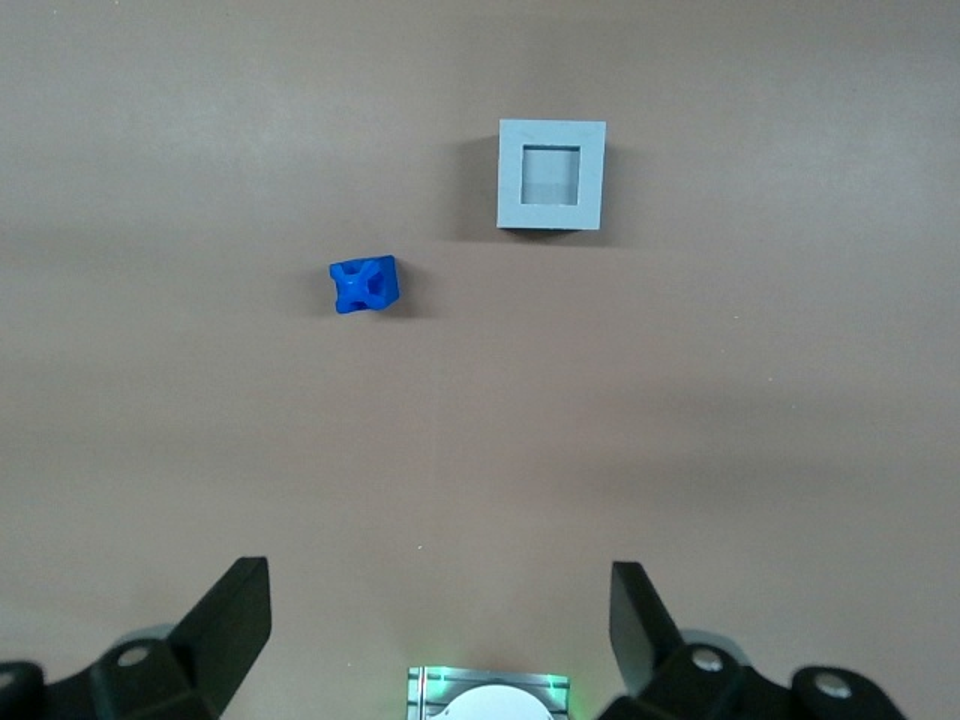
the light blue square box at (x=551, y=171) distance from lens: 510 mm
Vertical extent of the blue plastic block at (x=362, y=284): 89 mm
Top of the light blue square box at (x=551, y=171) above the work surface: 79 mm
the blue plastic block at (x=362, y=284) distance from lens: 512 mm
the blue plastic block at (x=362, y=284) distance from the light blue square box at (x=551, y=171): 194 mm
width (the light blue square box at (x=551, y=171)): 90 mm
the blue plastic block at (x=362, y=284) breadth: 44 mm
